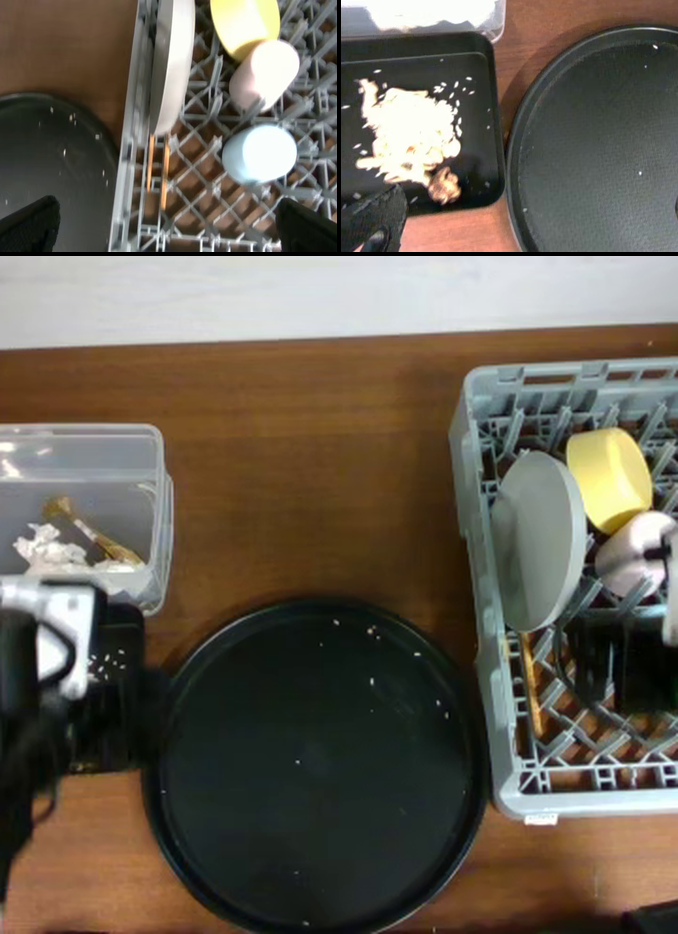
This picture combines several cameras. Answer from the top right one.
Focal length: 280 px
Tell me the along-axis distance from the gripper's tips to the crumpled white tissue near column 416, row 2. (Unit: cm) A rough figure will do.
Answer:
About 19 cm
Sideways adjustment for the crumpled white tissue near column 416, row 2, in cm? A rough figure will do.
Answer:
Left: 11 cm
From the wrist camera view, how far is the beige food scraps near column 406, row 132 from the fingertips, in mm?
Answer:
About 257 mm
